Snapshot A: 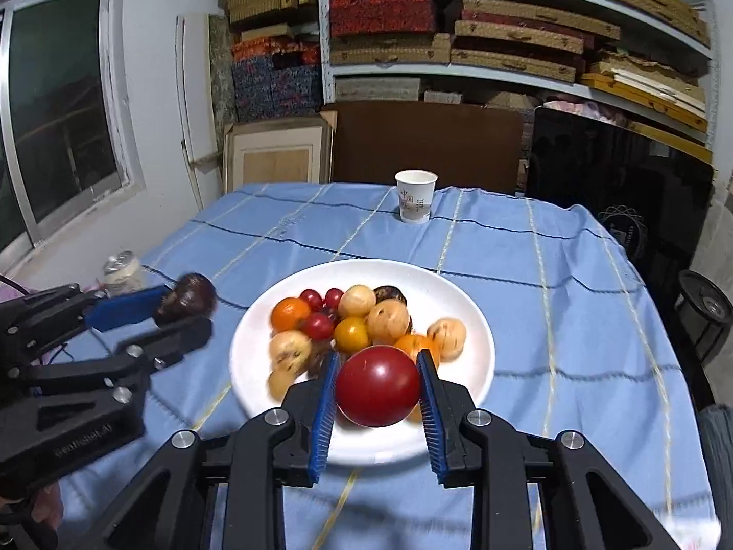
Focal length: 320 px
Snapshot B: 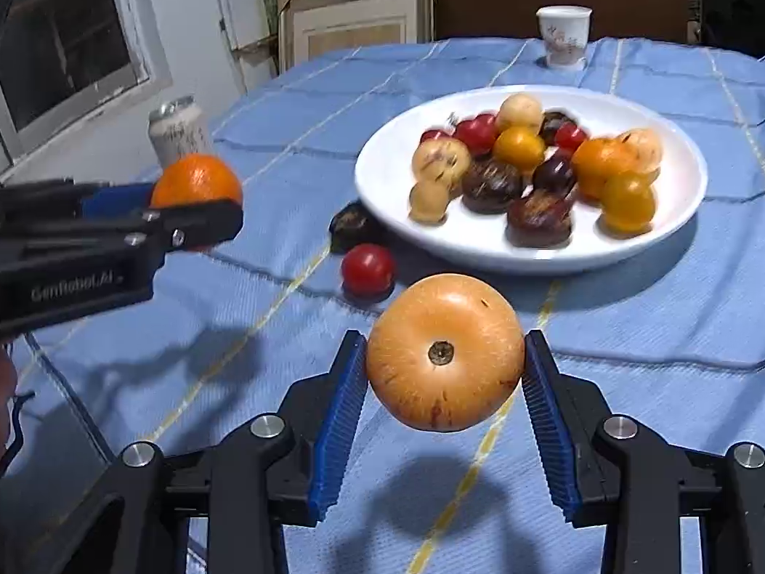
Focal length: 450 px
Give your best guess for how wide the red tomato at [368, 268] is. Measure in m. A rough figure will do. About 0.03 m across.
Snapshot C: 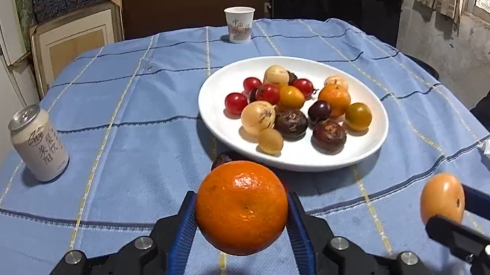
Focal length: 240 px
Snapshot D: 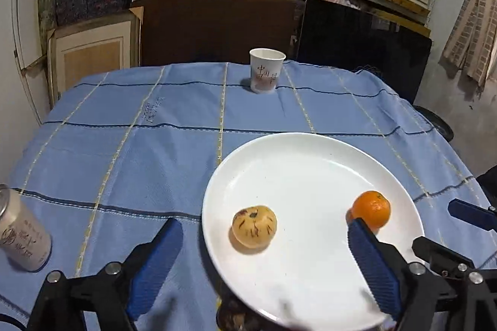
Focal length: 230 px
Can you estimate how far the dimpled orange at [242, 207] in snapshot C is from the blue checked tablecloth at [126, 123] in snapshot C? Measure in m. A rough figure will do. My estimate is 0.29 m.
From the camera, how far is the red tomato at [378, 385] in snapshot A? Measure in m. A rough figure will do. It's 0.10 m away.
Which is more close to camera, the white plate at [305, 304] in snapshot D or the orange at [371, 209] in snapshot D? The white plate is the nearer one.
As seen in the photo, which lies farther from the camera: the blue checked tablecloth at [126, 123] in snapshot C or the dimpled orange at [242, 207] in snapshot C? The blue checked tablecloth is farther.
